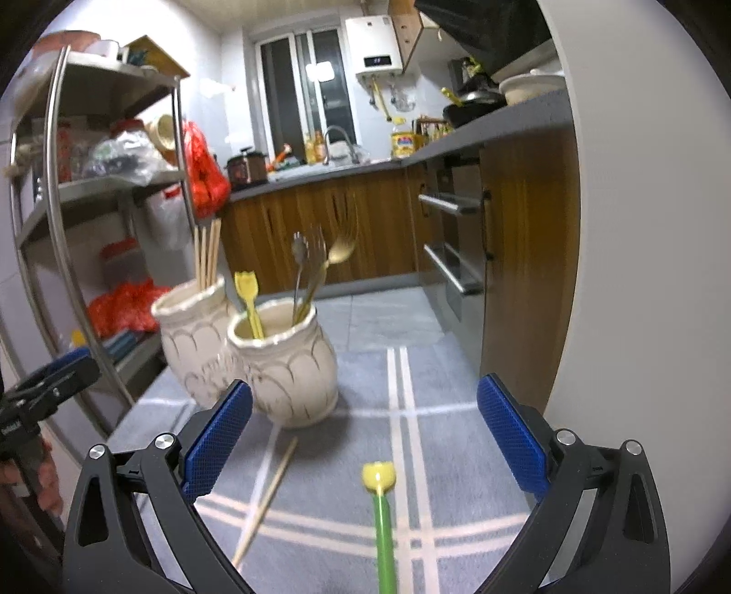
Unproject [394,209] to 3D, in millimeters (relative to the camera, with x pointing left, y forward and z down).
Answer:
(-157, 1544, -529)

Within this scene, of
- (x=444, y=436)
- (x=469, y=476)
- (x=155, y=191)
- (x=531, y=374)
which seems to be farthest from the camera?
(x=155, y=191)

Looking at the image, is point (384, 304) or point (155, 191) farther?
point (384, 304)

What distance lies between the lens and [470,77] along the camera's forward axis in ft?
3.63

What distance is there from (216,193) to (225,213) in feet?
0.80

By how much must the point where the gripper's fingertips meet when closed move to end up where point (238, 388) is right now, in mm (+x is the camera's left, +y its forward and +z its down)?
(52, -30, -2)

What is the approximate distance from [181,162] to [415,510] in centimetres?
104.3

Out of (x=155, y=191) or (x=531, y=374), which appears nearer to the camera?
(x=531, y=374)

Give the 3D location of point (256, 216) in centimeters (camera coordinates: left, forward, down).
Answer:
(65.5, 153.8, -50.7)

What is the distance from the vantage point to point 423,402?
242 mm

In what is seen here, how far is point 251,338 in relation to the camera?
0.799ft

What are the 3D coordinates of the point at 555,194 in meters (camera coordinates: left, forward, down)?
(-0.242, 0.282, -0.137)

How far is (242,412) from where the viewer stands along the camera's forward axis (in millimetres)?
97

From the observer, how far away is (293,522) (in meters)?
0.15

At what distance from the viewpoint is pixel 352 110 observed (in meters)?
1.78

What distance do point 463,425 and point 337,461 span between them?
107mm

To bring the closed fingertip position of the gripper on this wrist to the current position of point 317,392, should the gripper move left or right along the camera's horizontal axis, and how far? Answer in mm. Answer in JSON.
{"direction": "left", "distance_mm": 42}

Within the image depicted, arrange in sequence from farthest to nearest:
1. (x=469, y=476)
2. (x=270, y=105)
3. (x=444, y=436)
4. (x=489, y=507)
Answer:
(x=270, y=105) > (x=444, y=436) > (x=469, y=476) > (x=489, y=507)

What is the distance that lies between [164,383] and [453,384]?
0.38m

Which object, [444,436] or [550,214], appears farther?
[550,214]

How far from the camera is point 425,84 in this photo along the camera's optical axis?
146.7 cm

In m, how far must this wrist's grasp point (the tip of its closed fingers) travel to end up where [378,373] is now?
0.17

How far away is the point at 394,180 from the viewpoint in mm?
1474

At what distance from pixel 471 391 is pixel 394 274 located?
1489 millimetres

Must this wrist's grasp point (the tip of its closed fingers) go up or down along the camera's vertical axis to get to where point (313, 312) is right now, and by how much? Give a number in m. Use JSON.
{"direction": "up", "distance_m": 0.028}

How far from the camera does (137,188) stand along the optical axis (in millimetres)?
594

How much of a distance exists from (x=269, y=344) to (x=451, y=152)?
2.223 ft
